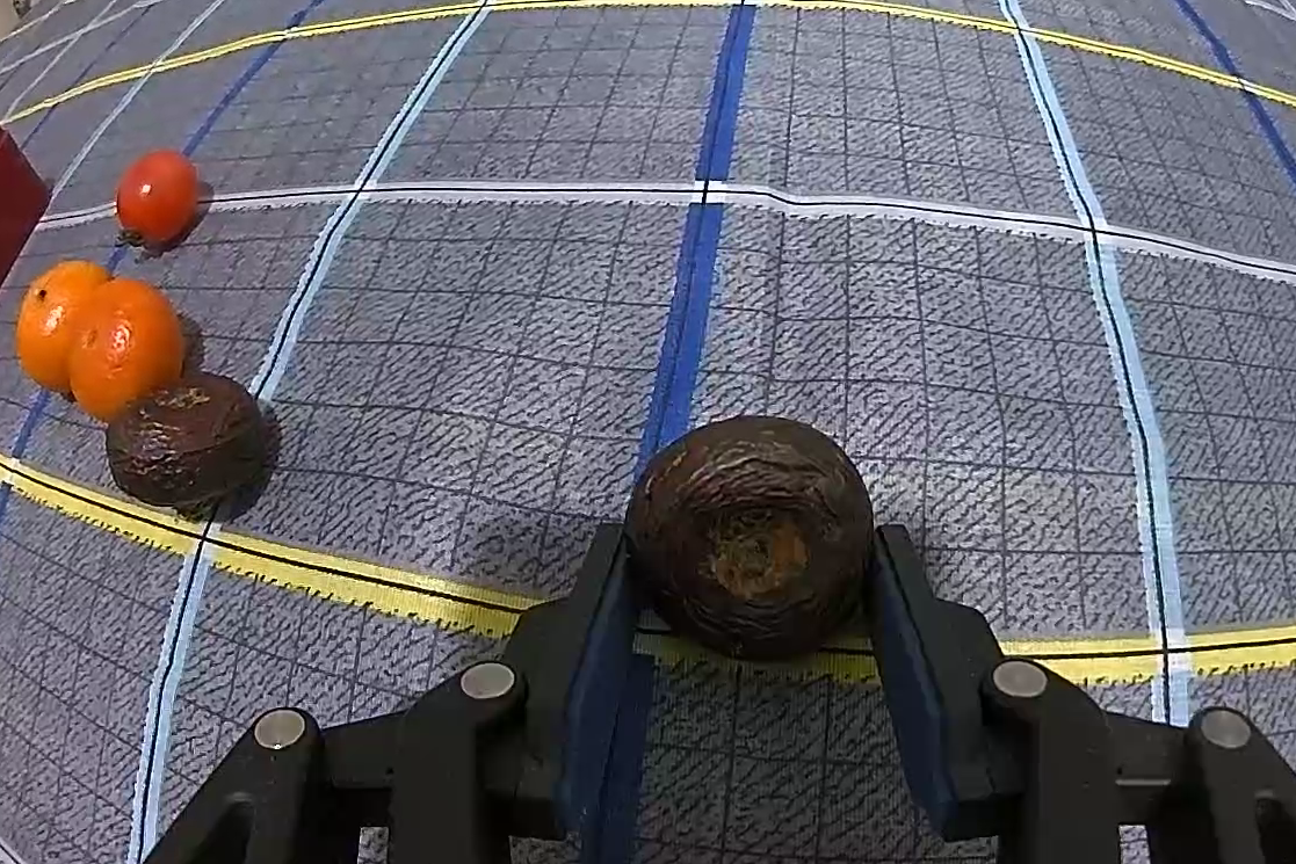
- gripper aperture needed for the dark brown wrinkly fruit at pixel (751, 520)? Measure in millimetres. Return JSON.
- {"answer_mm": 39}
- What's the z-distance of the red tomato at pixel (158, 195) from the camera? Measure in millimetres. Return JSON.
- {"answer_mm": 160}
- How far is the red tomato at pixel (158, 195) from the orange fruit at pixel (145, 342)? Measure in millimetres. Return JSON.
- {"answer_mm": 68}
